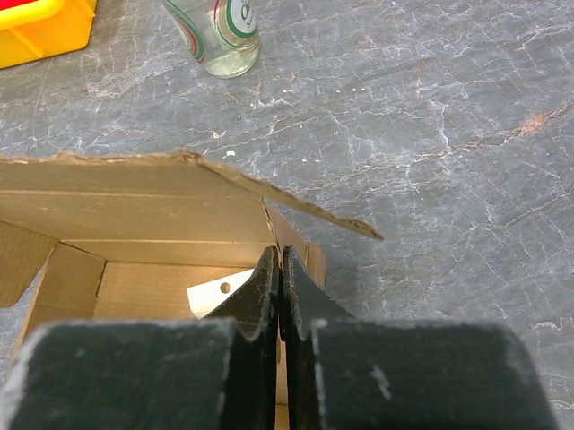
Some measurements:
Tell me the distance from the camera to the spot at pixel (410, 223). Measure in centimeters.
Answer:
24 cm.
What's the distance to the spot at pixel (399, 75) from the camera position (centimeters)?
Answer:
29 cm.
Range to the spot at pixel (123, 303) (centimeters)?
Answer:
26 cm.
How far from the camera would you say the spot at pixel (304, 162) is (centimeters)?
Answer:
28 cm.
What's the distance to the spot at pixel (134, 108) from the camera position (centimeters)?
Answer:
34 cm.
Based on this photo, what's the distance between the spot at pixel (399, 75) and the spot at pixel (304, 162) (centimeters)?
Answer:
11 cm.
Which one is farther, camera-wise: the spot at pixel (286, 27) or the spot at pixel (269, 277)?
Answer:
The spot at pixel (286, 27).
